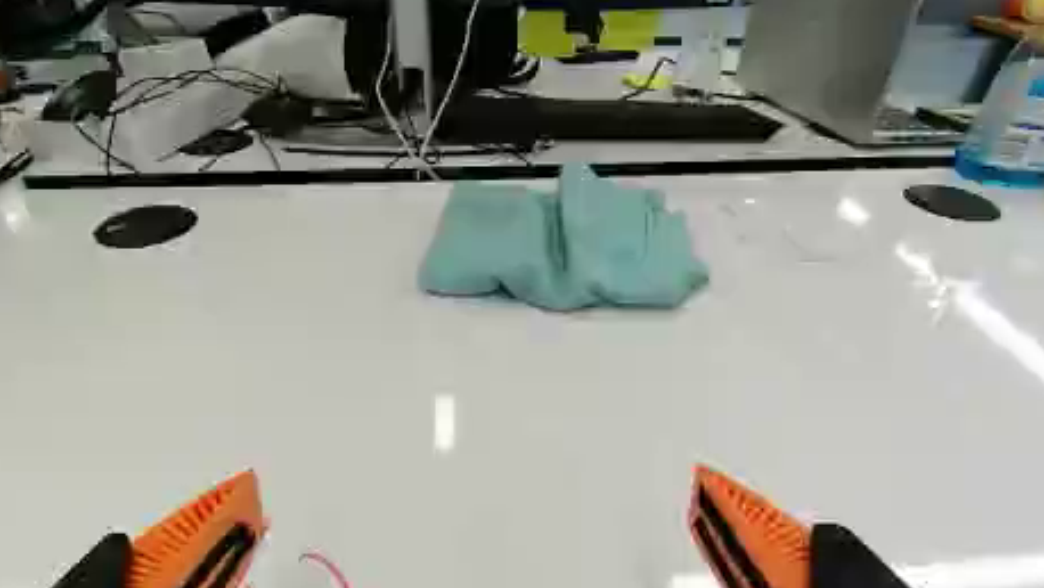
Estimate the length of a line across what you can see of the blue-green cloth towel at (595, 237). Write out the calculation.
Real size ≈ 22.1 cm
Edge pixels: (436, 237), (687, 237)
Apparent size = 687 - 436 = 251 px
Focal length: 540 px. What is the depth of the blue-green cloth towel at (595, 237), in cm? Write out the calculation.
Depth = focal length * real size / apparent size = 540 * 22.1 / 251 = 47.5 cm
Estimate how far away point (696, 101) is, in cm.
81.3
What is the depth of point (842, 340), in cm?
38.9
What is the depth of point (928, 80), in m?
2.237
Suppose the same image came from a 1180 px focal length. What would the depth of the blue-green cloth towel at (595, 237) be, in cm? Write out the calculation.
Depth = focal length * real size / apparent size = 1180 * 22.1 / 251 = 103.9 cm
